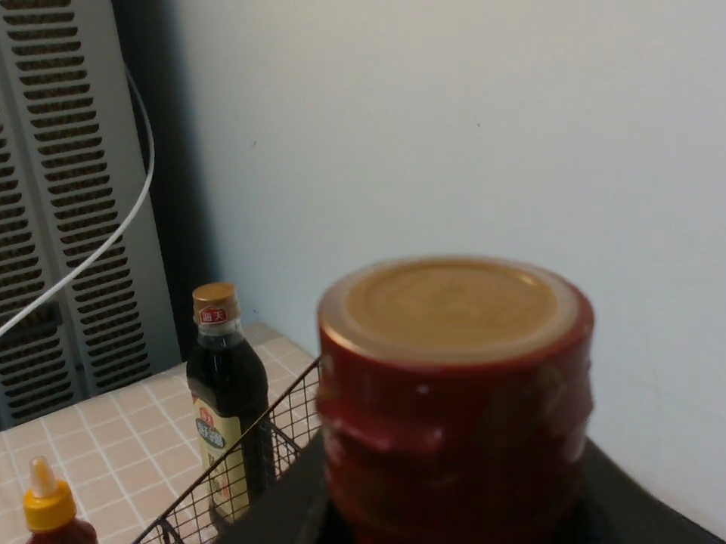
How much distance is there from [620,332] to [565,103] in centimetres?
17.7

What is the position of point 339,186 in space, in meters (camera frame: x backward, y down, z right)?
(-0.791, -0.098, -0.027)

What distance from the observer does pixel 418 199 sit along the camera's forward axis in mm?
676

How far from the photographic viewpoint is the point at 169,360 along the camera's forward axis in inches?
44.19

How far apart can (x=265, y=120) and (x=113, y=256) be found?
0.318 meters

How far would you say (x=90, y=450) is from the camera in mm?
796

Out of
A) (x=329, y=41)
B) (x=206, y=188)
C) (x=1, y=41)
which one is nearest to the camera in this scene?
(x=329, y=41)

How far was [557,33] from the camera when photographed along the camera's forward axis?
48.8cm

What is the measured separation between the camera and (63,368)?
101.9cm

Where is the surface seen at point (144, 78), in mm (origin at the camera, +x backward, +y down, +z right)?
(-1189, -322, -360)

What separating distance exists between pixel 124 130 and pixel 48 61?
0.127 meters

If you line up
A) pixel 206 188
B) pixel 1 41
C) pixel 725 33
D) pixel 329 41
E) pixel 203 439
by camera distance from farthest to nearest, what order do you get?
pixel 206 188, pixel 1 41, pixel 329 41, pixel 203 439, pixel 725 33

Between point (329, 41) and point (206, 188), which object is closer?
point (329, 41)

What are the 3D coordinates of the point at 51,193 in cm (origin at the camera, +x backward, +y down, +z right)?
(-97.4, -10.6, -41.8)

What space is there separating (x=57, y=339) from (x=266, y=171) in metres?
0.382

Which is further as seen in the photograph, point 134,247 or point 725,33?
point 134,247

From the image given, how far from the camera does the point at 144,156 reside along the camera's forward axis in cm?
109.3

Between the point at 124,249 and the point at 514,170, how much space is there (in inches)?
26.56

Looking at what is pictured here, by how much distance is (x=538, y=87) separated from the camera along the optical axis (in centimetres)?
51.3

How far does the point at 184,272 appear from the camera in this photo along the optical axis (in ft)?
4.242

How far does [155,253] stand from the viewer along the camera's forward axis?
1073 mm

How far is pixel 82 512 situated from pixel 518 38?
1.973ft
